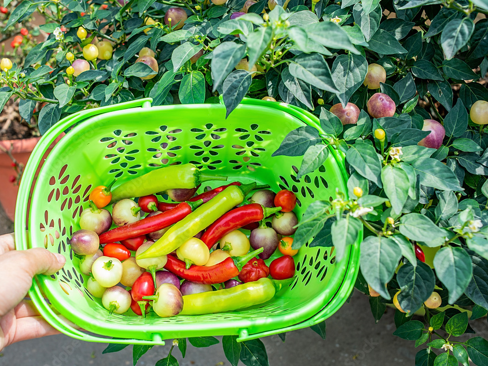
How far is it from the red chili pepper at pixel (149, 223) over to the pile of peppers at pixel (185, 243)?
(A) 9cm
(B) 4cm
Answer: (B)
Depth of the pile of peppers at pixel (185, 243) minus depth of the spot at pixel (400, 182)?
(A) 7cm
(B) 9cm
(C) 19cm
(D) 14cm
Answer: (D)
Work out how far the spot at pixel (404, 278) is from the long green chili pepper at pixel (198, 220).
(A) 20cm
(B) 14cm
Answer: (A)
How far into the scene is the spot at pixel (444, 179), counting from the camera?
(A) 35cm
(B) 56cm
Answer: (A)
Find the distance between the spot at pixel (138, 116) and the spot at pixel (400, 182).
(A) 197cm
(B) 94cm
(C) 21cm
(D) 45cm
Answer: (C)
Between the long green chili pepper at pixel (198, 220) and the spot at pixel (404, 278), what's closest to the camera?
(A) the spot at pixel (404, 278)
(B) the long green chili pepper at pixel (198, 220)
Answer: (A)
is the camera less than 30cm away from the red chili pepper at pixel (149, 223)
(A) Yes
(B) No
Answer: (B)
